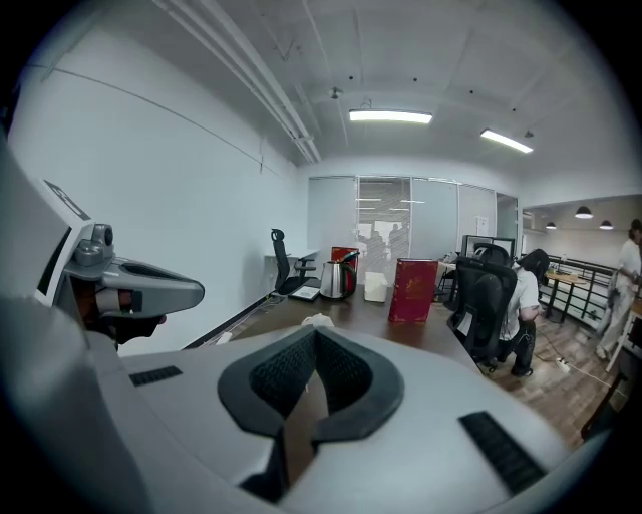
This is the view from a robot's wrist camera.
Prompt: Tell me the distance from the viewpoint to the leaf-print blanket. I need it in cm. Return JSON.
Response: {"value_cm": null}

Prompt: Range to the spot at [320, 153]? I need it in cm. Return JSON.
Response: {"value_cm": 303}

